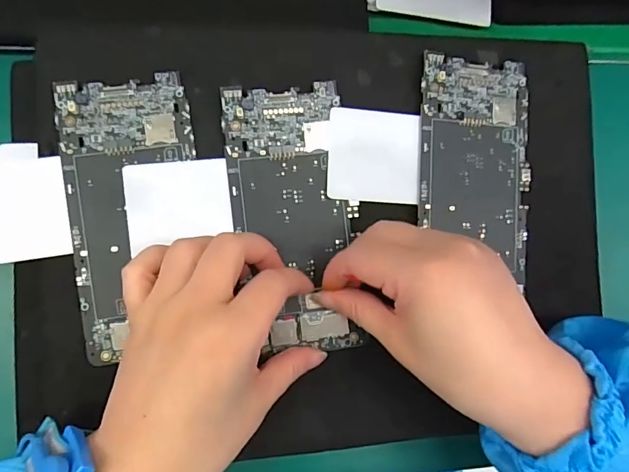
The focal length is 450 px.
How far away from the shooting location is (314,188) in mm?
265

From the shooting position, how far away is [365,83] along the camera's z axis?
276mm

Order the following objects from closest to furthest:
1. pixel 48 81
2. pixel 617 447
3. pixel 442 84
pixel 617 447 < pixel 48 81 < pixel 442 84

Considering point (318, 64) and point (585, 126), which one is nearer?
point (318, 64)

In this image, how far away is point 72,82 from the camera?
244mm

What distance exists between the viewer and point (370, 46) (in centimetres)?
28.2

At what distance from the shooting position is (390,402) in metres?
0.271

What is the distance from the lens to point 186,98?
25.7 centimetres

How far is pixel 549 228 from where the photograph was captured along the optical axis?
295 millimetres

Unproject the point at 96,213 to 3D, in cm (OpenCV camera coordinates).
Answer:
(-12.0, -1.2, 24.3)

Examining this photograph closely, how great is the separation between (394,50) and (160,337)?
0.714 feet

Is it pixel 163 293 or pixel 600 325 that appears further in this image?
pixel 600 325

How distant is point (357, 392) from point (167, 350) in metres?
0.130

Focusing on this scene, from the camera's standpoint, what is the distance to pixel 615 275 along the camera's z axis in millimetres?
663

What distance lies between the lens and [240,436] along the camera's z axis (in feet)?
0.660

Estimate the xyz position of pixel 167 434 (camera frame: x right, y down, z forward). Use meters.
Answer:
(-0.061, 0.082, 0.183)

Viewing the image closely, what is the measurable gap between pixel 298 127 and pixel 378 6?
127 millimetres

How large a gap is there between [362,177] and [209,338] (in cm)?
13.4

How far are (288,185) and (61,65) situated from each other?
0.143 m

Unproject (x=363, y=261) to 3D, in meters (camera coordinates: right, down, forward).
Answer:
(0.023, 0.012, 0.218)

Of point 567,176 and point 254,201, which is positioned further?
point 567,176

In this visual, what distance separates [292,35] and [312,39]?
0.042ft

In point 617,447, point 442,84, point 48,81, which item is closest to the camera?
point 617,447
